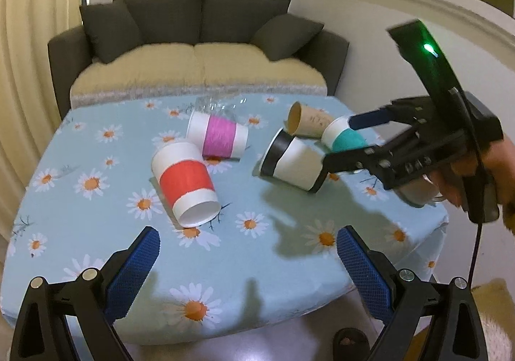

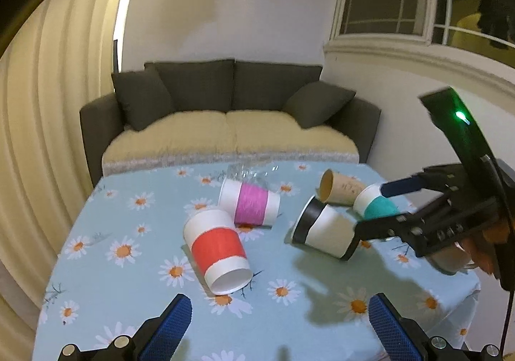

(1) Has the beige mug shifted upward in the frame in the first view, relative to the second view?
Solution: yes
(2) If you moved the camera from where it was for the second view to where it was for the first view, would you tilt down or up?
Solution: down
